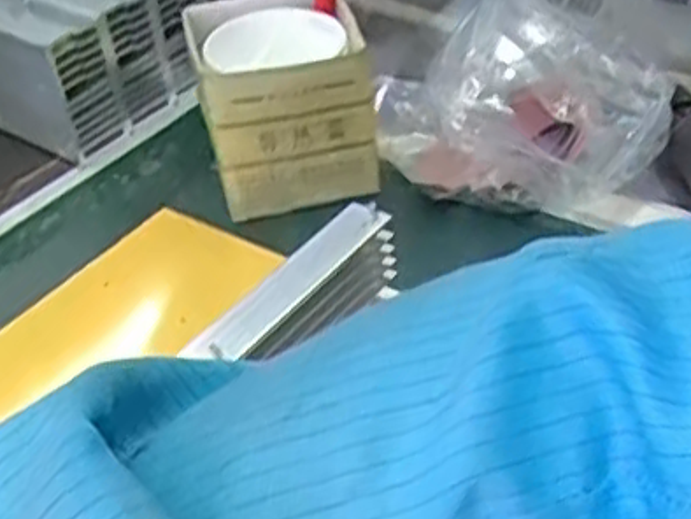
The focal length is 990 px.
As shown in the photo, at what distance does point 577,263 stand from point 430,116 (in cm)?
41.5

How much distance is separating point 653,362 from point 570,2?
0.83 metres

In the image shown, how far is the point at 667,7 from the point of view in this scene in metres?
0.92

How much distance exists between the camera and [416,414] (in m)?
0.20

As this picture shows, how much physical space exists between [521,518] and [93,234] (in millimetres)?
534

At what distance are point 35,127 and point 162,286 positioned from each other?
0.749 feet

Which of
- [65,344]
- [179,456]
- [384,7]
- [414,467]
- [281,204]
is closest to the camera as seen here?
[414,467]

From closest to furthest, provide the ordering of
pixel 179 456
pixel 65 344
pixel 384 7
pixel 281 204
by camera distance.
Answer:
pixel 179 456, pixel 65 344, pixel 281 204, pixel 384 7

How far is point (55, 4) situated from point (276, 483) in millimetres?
617

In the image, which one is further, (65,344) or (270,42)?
(270,42)

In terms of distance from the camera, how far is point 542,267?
0.701 ft

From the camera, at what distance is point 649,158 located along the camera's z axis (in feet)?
2.07

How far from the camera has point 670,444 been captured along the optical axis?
0.18 meters

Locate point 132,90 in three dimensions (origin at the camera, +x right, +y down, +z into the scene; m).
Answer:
(-0.166, -0.132, 0.772)

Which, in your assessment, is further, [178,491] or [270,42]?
[270,42]

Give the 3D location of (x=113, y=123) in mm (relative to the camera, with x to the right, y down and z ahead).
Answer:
(-178, -104, 757)

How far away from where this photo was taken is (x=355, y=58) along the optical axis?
0.62m

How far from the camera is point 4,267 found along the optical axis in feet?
2.16

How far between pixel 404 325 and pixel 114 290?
0.42 m

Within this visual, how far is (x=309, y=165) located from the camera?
2.149 ft

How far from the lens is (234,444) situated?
0.701ft

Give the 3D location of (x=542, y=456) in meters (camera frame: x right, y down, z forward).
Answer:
(0.039, 0.039, 0.197)
